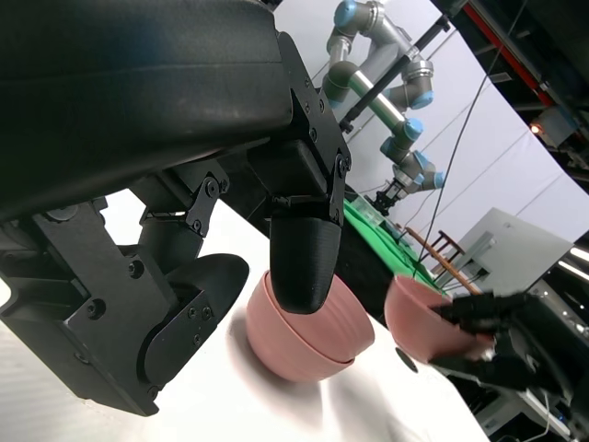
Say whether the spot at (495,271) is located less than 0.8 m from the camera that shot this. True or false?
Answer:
False
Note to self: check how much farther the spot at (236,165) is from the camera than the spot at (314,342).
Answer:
Close to 0.62 m.
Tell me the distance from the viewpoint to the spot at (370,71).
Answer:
It's 1.67 m away.
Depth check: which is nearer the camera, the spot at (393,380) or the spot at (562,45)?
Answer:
Should be the spot at (393,380).
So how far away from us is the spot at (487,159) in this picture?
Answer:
The camera is 2.07 m from the spot at (487,159).
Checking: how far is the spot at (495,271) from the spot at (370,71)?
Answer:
1.05 m or so.
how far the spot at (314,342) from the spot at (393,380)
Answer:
Around 0.33 m, point to point.
